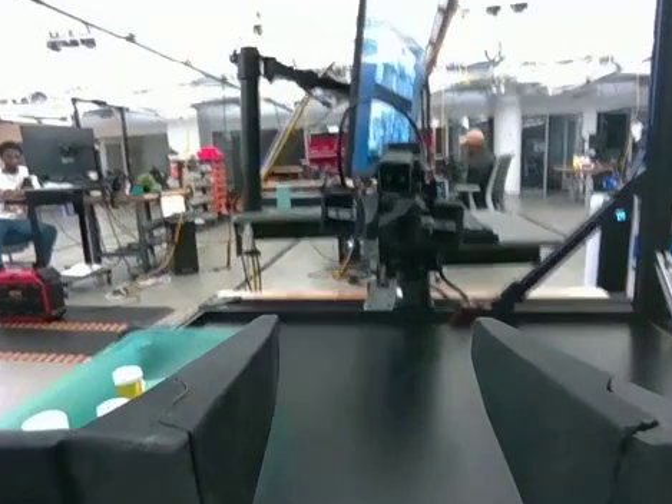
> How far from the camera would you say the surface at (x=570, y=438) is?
~2.7 in
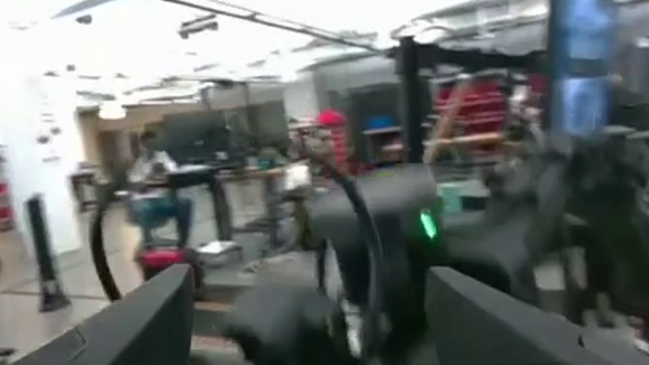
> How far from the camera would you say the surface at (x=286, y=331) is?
~8.0 in
